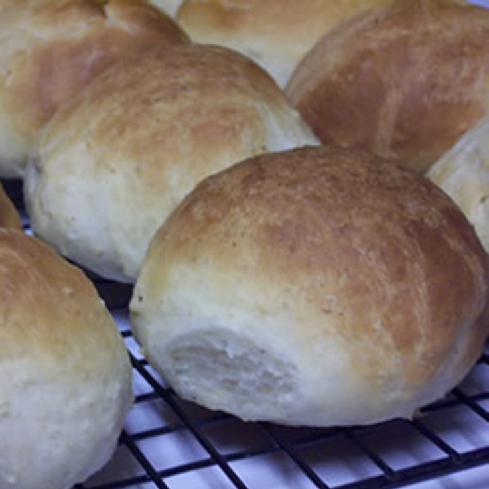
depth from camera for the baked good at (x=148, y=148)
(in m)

0.408

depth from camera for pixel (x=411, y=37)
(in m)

0.454

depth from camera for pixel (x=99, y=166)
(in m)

0.414

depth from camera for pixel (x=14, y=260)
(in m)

0.338

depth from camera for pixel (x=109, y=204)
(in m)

0.411

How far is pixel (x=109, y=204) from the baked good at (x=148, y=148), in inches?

0.7

